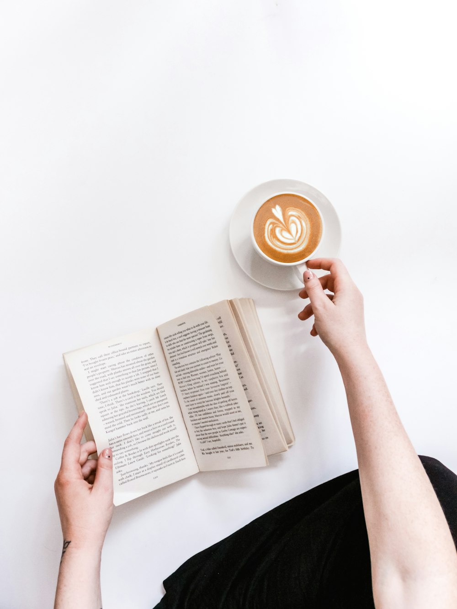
the open book at <182, 397> distance from viewpoint: 732 mm
distance from the open book at <182, 397> to the white saucer at <245, 241>: 217 mm
the white coffee cup at <299, 263> depth: 701 mm
the white saucer at <245, 241> depth estimate: 740 mm
depth to the spot at <81, 182>: 757 mm
